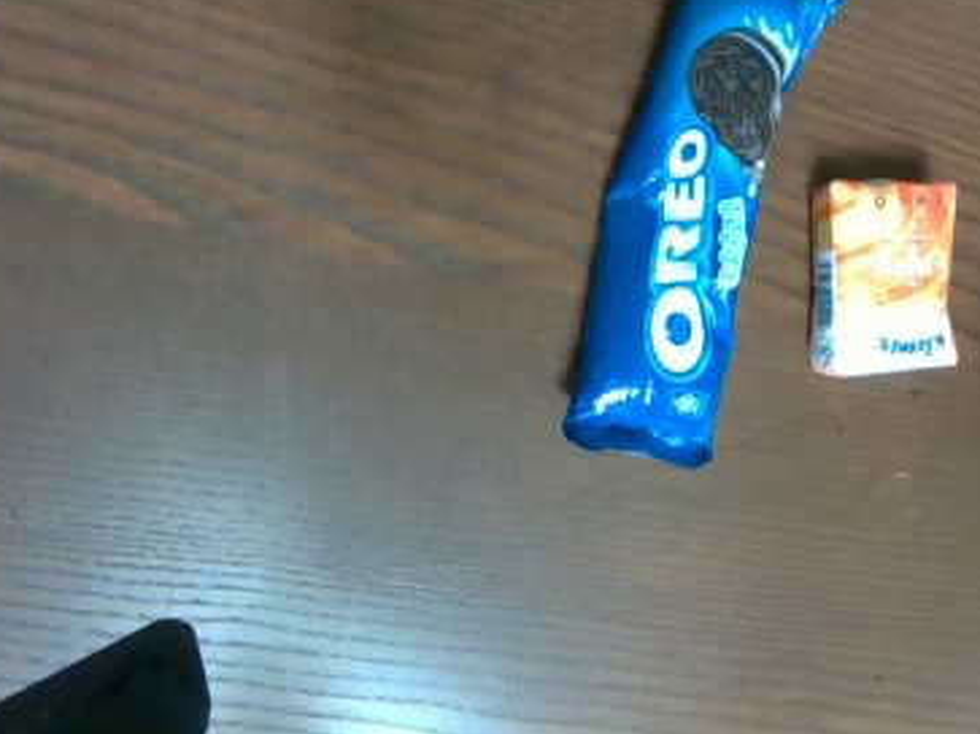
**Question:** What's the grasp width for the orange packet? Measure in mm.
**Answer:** 52

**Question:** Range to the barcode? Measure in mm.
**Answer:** 338

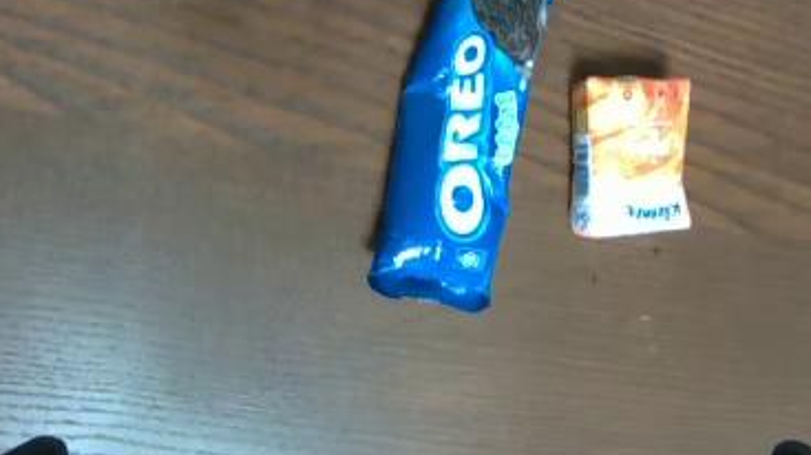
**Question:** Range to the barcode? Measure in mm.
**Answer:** 338

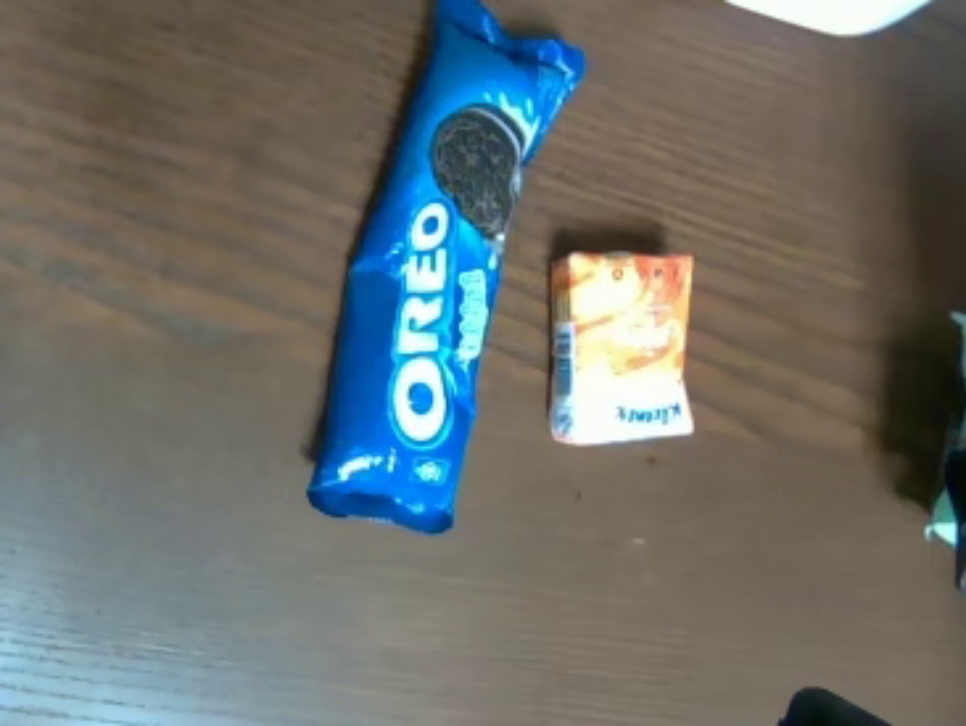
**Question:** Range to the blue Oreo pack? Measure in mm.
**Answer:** 312

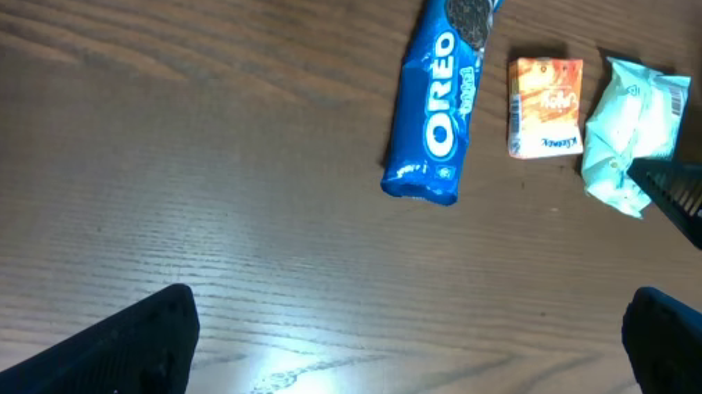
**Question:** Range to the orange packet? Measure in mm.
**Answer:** 331

